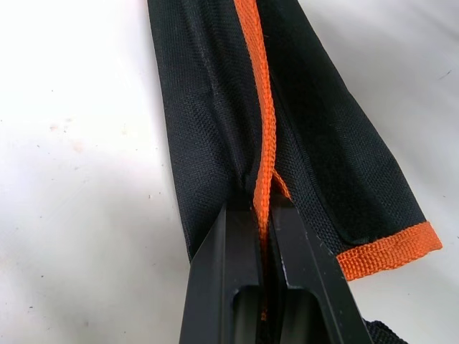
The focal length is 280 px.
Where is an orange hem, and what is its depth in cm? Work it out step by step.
Location: (394, 251)
Edges: (384, 238), (395, 267)
Apparent span = sqrt((395 - 384)^2 + (267 - 238)^2) = 31 px
Real span ≈ 1.0 cm
Distance from the camera = focal length * real span / apparent span = 280 * 1.0 / 31 = 9.0 cm
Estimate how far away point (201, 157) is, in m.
0.102
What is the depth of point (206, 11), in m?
0.121
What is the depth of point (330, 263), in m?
0.064
